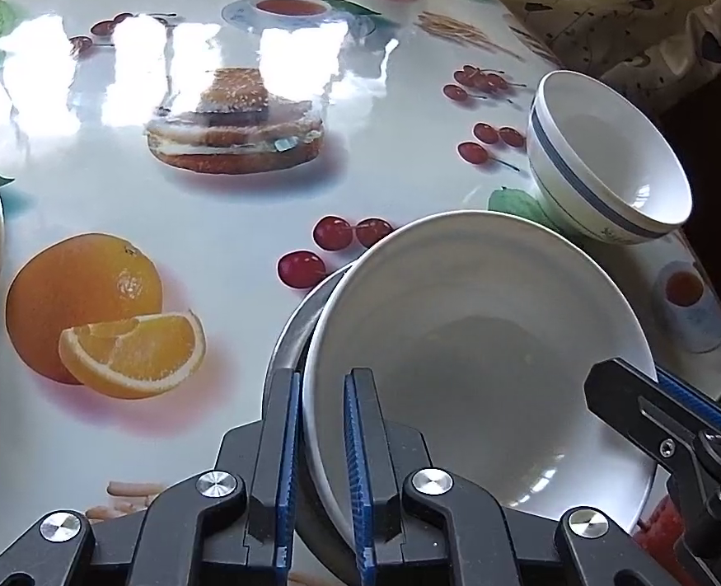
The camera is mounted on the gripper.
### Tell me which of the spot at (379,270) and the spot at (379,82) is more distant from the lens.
The spot at (379,82).

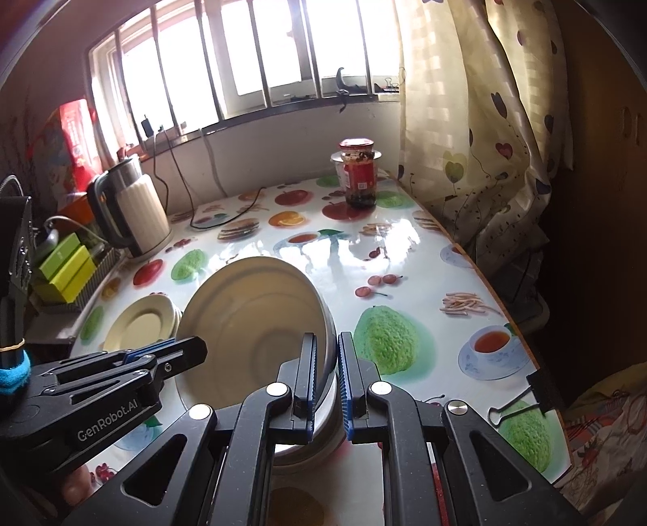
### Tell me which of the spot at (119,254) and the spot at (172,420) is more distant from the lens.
The spot at (119,254).

